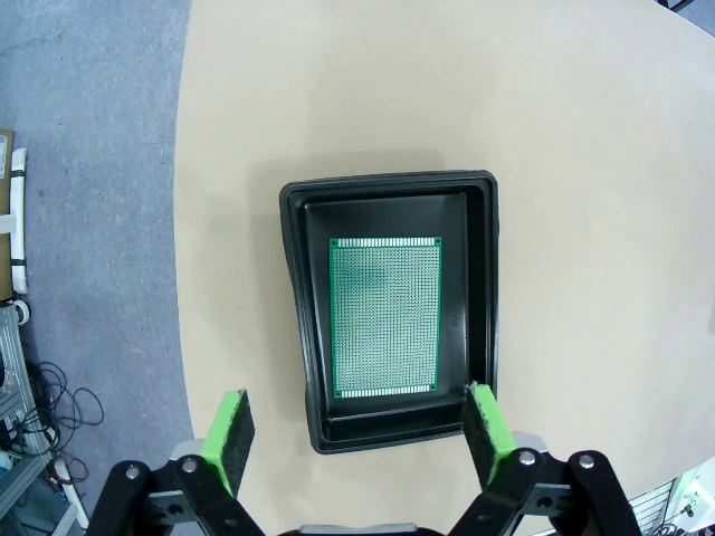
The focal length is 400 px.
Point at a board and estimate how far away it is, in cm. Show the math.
Location: (385, 316)
Edges: (330, 318), (439, 316)
Size in pixels = √((439 - 330)² + (318 - 316)²) = 109 px
Real size ≈ 7.9 cm
Depth = focal length · real size / size in pixels = 400 · 7.9 / 109 = 29.0 cm
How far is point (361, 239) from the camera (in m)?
0.270
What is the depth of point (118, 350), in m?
1.135
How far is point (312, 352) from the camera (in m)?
0.260
